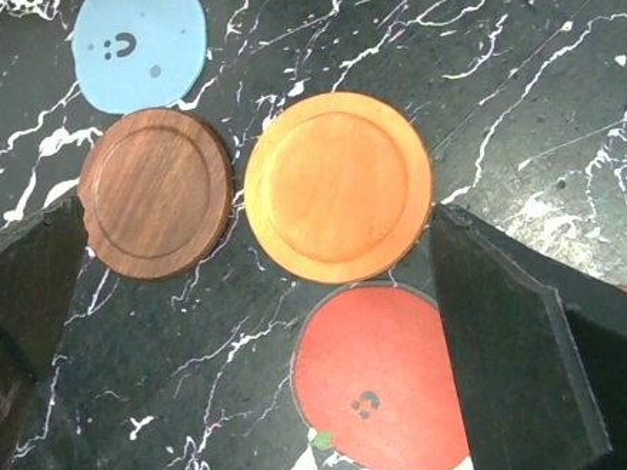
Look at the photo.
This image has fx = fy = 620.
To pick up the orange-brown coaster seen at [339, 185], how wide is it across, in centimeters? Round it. 9
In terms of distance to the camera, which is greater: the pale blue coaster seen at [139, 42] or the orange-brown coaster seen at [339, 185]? pale blue coaster
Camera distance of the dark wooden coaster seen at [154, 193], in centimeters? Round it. 32
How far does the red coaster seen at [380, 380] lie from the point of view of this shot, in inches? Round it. 11
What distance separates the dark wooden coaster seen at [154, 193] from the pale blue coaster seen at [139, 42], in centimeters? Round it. 9
